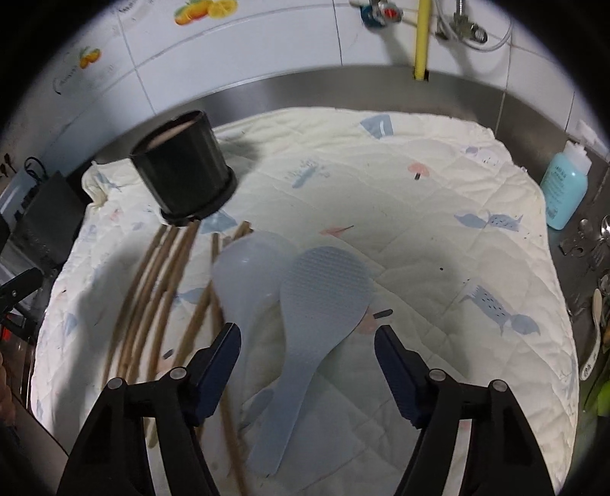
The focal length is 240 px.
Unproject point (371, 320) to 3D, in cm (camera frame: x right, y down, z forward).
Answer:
(4.7, 4.1, 16.1)

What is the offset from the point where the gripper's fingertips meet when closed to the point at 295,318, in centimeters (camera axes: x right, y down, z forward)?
(-0.8, 0.2, 3.2)

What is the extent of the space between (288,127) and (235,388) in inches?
13.15

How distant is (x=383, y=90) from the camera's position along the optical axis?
0.881 feet

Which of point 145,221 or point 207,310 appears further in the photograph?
point 145,221

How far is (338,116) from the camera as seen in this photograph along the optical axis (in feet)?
0.951

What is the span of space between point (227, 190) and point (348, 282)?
18.6 centimetres

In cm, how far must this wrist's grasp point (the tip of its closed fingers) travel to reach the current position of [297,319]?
3.2

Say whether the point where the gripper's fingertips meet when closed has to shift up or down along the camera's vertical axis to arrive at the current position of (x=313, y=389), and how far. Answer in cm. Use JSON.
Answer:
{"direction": "down", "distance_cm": 4.8}

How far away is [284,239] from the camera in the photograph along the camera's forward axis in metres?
0.218

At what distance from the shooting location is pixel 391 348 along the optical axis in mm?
89

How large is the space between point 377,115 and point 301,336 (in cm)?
31.3

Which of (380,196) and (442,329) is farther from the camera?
(380,196)

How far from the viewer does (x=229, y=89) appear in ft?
0.866

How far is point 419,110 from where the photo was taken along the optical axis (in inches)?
11.33

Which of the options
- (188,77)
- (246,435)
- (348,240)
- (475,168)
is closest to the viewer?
(246,435)

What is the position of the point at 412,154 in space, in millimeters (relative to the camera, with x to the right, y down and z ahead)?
(141, -144, 263)

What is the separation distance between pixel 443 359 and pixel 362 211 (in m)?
0.154

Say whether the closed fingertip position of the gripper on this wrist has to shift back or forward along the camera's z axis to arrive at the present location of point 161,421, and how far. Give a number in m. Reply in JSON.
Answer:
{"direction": "back", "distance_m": 0.081}

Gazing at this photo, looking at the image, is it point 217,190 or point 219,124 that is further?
point 219,124

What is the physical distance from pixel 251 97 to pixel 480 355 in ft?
1.343

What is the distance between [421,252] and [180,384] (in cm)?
19.5

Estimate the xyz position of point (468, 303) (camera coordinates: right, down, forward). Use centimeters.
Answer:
(12.8, 3.1, 15.1)

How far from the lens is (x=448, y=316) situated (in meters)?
0.150

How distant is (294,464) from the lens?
110 millimetres

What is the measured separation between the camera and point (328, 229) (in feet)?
0.714

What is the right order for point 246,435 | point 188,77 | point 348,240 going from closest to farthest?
point 246,435
point 348,240
point 188,77
